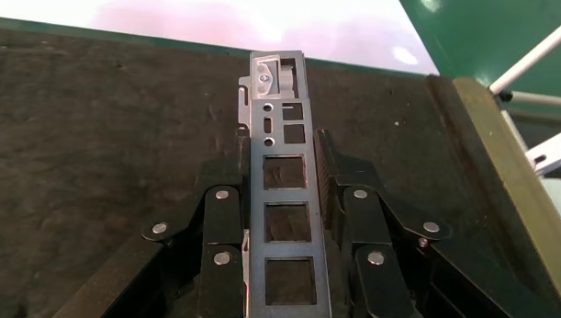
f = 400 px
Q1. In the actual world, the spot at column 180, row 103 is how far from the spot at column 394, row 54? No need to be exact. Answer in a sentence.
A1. The distance from the spot at column 180, row 103 to the spot at column 394, row 54 is 44 cm.

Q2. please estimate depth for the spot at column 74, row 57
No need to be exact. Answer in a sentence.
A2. In this image, the depth of the spot at column 74, row 57 is roughly 24 cm.

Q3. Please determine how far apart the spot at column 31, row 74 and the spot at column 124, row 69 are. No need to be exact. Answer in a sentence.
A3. The vector from the spot at column 31, row 74 to the spot at column 124, row 69 has a length of 5 cm.

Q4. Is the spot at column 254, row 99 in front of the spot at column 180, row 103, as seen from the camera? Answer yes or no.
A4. yes

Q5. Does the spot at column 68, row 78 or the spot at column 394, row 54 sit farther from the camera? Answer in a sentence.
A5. Of the two, the spot at column 68, row 78 and the spot at column 394, row 54, the farther is the spot at column 394, row 54.

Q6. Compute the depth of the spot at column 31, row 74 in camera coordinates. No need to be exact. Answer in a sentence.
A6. The range from the camera to the spot at column 31, row 74 is 22 cm.

